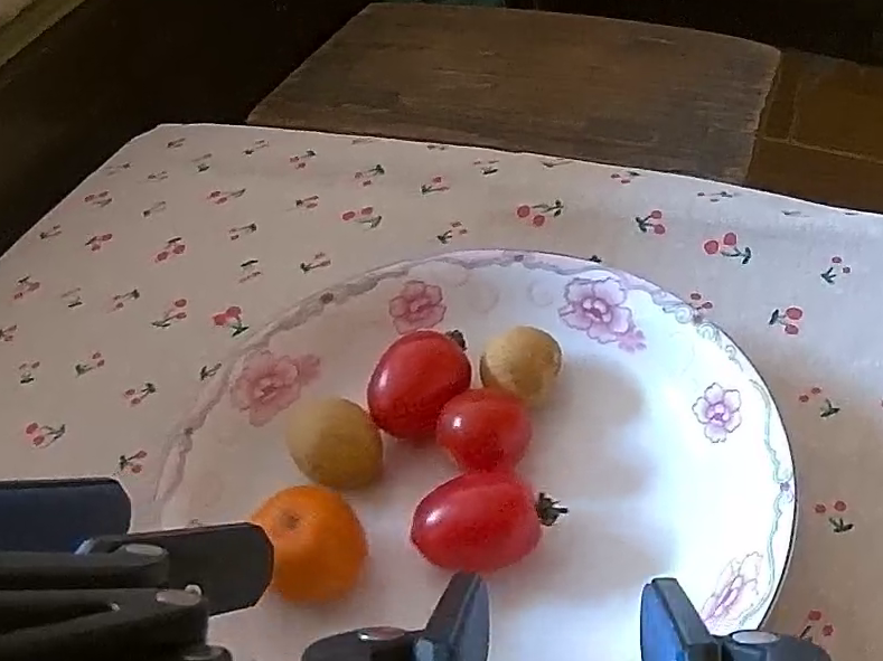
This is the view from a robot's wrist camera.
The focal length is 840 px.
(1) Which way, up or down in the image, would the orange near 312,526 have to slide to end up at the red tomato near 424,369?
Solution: up
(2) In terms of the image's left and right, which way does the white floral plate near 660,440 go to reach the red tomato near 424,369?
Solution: left
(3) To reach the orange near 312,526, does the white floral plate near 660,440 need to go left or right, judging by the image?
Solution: left
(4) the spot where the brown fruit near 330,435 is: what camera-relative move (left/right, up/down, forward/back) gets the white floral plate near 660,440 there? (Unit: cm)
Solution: 10 to the left, 0 up, 2 back
